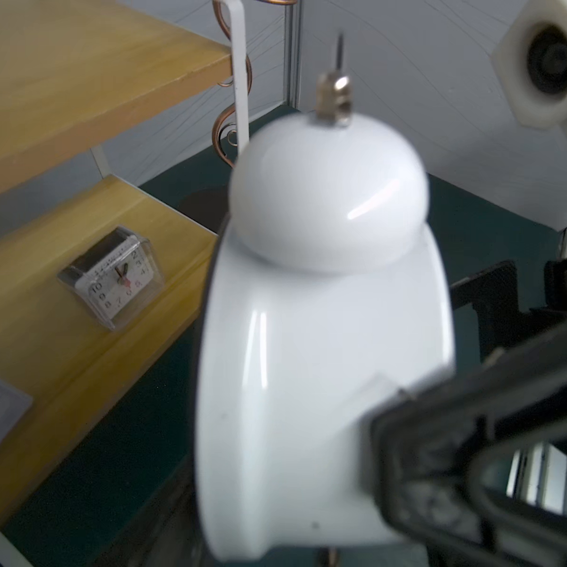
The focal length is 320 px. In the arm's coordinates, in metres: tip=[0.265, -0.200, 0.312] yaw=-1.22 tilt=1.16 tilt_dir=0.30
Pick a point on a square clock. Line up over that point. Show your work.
Square clock: pixel (115, 276)
Going straight down, the gripper lands at: (322, 453)
Error right in the image ~ -0.143 m
Error up in the image ~ 0.128 m
Image right, in the arm's axes = (cos(yaw), sin(yaw)) = (cos(-1.22), sin(-1.22)) = (0.344, -0.939)
Image up, in the arm's axes = (-sin(yaw), cos(yaw)) = (0.939, 0.344)
Move = error right * image right + error up * image up = -0.143 * (0.344, -0.939) + 0.128 * (0.939, 0.344) = (0.071, 0.178) m
Goal = tip + move = (0.265, -0.200) + (0.071, 0.178) = (0.336, -0.022) m
Distance to move = sqrt(0.071**2 + 0.178**2) = 0.192 m
Lined up to begin with (within 0.02 m)? 0.192 >= 0.02, so no
